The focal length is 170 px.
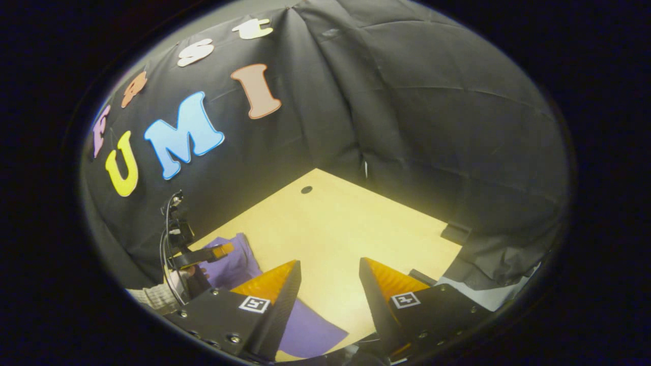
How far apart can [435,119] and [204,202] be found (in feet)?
3.36

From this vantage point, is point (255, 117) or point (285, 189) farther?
point (285, 189)

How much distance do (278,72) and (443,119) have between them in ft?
2.46

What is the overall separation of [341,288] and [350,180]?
739 mm

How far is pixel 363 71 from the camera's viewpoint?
0.54 m

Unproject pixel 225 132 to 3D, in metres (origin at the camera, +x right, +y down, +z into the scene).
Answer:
(-0.425, -0.259, 0.559)

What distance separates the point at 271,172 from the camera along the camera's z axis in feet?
2.46

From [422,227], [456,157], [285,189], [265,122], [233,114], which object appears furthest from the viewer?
[285,189]

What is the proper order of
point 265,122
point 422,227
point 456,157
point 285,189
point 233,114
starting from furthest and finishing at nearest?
point 285,189 → point 265,122 → point 233,114 → point 456,157 → point 422,227

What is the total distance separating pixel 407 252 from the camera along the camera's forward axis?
1.053 ft

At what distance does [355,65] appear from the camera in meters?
0.54

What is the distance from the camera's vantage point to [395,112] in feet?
1.85

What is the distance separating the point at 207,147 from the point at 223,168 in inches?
5.10

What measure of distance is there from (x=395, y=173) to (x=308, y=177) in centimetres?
42.9

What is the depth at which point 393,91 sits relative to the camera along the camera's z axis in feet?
1.65

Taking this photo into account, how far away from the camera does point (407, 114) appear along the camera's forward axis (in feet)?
1.73

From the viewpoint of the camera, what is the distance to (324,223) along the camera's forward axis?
49.2cm

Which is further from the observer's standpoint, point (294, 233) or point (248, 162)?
point (248, 162)

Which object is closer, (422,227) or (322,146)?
(422,227)

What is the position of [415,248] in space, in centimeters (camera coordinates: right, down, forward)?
(21.2, 16.5, 32.3)

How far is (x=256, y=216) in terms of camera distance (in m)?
0.65

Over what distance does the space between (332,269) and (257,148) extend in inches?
24.49

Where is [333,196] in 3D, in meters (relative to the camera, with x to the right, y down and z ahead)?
(0.029, 0.039, 0.606)
